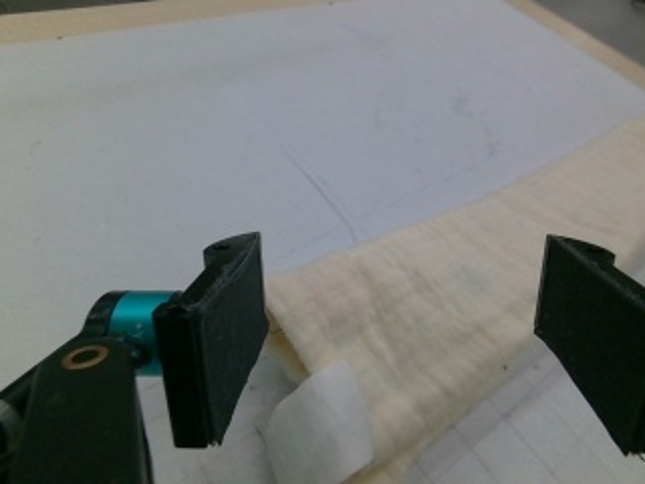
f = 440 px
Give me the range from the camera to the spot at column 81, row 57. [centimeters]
The camera is 26.6 cm from the spot at column 81, row 57.

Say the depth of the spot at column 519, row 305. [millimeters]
It's roughly 164 mm from the lens.

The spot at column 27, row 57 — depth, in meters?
0.259 m or so.

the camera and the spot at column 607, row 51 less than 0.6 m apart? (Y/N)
Y.

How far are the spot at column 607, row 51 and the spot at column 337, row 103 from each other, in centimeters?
They're about 32.6 cm apart.

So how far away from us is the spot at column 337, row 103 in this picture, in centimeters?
Roughly 27.5 cm.

